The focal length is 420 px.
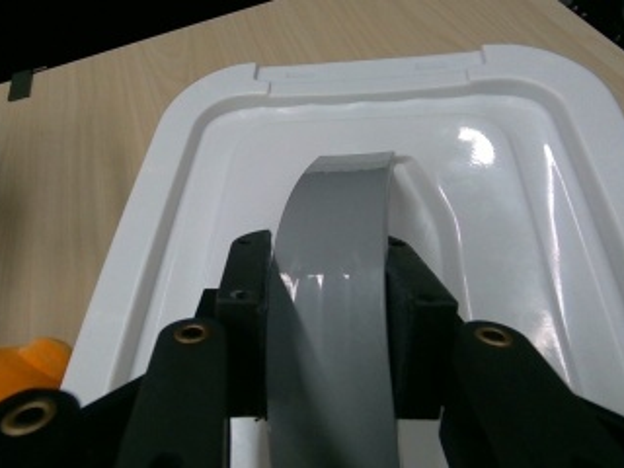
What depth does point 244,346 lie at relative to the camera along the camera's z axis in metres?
0.074

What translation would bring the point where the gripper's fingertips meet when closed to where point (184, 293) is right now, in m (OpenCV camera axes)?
(-0.039, 0.010, 0.016)

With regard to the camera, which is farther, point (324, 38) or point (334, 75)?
point (324, 38)

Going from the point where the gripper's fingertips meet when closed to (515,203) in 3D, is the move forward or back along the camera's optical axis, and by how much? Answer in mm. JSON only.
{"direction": "forward", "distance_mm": 35}

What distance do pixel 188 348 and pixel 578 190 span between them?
131 mm

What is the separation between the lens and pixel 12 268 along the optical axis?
293mm

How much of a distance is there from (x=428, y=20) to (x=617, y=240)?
0.362 m

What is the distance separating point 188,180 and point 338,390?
0.111 meters

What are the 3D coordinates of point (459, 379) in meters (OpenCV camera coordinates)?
(0.021, 0.021, 0.063)

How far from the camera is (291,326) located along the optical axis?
0.258 ft

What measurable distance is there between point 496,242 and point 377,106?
0.240ft

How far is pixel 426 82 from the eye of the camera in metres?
0.173

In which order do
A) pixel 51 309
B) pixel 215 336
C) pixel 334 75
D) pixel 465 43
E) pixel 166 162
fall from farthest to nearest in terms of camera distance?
pixel 465 43, pixel 51 309, pixel 334 75, pixel 166 162, pixel 215 336

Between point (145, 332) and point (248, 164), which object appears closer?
point (145, 332)

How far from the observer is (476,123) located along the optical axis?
0.171m

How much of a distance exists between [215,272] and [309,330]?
0.065m

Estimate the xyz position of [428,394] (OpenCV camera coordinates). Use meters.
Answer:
(0.020, 0.028, 0.076)

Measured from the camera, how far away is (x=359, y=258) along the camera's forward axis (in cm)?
8.3

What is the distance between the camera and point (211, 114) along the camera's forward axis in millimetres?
171

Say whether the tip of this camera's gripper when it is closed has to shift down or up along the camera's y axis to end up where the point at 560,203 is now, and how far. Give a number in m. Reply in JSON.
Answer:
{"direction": "up", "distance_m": 0.018}

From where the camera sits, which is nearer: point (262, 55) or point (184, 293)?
point (184, 293)

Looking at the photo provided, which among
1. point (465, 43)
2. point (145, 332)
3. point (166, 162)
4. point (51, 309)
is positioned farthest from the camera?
point (465, 43)

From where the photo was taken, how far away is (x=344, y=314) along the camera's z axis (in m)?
0.078

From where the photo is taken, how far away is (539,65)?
17.4cm

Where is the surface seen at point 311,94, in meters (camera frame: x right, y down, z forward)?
(-0.001, -0.057, 0.172)

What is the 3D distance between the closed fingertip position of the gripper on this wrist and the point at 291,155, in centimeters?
6.7

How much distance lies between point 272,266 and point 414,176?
9.4 centimetres
